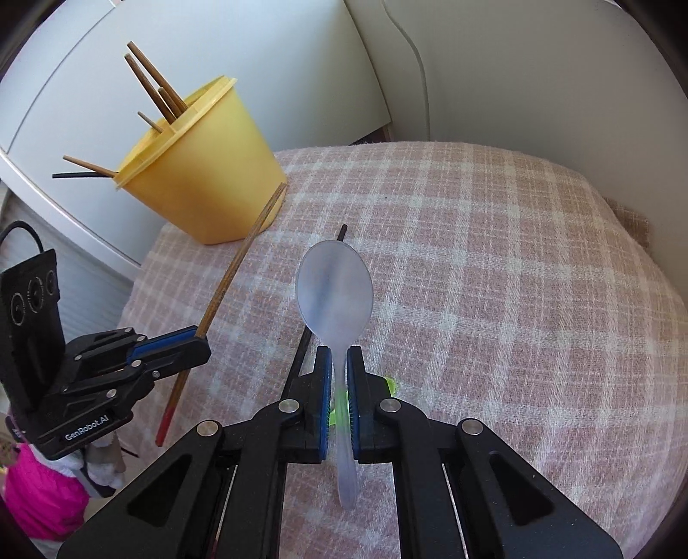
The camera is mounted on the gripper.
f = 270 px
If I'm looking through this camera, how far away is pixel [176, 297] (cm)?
26.6 centimeters
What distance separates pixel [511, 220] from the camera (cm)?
16.6 centimeters
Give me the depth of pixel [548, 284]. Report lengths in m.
0.137 meters
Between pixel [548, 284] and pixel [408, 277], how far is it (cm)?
10.1 centimeters
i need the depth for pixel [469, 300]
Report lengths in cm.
15.6 centimeters
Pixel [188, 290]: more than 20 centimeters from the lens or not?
yes
